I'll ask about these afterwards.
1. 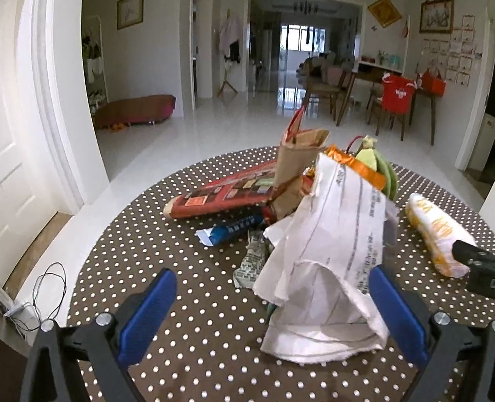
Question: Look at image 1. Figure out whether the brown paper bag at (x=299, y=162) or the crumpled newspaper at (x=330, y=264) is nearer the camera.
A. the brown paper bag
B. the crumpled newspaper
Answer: B.

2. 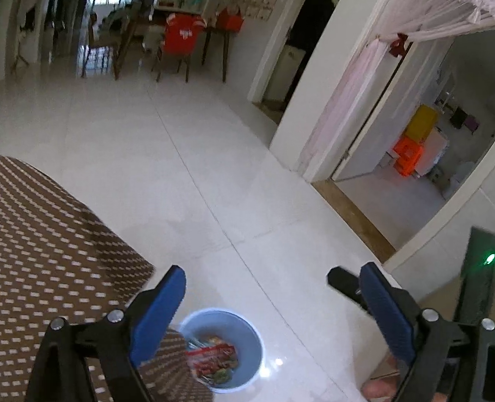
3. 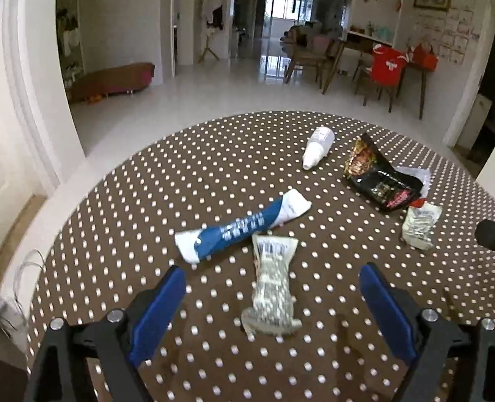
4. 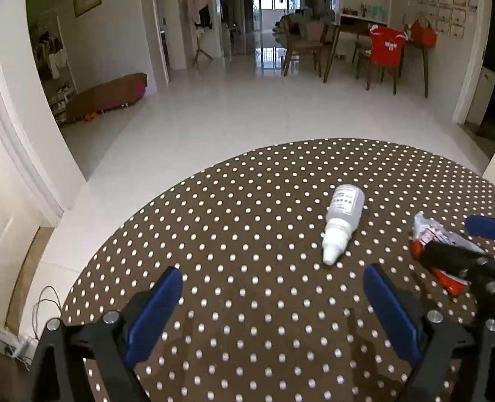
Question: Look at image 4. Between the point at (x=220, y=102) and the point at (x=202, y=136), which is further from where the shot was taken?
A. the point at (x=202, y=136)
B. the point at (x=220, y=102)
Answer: B.

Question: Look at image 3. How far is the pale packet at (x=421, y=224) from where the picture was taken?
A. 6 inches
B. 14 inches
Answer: A.

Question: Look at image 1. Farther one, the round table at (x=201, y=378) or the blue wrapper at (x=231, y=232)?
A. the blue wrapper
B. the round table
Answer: A.

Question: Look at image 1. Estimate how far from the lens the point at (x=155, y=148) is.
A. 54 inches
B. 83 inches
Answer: B.

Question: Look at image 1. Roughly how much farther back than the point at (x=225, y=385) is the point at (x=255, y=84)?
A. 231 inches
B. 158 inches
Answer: B.

